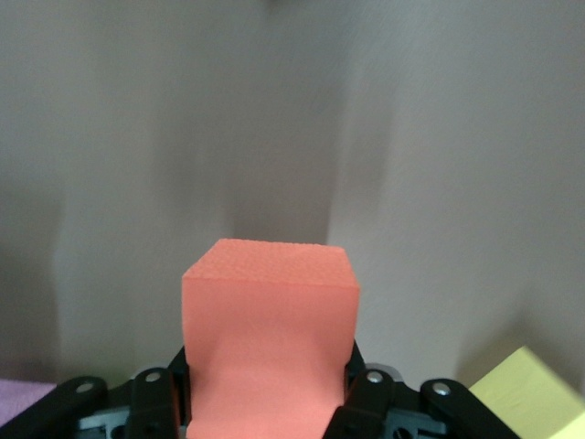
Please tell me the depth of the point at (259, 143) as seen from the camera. About 226 mm.
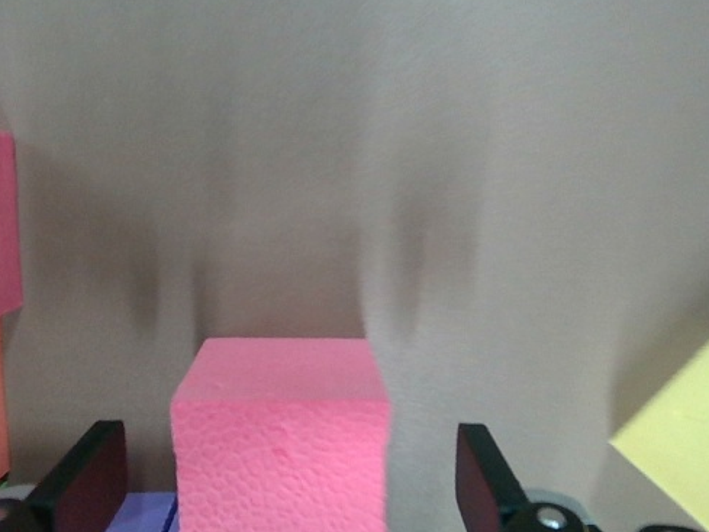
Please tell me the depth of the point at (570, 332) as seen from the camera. About 215 mm.
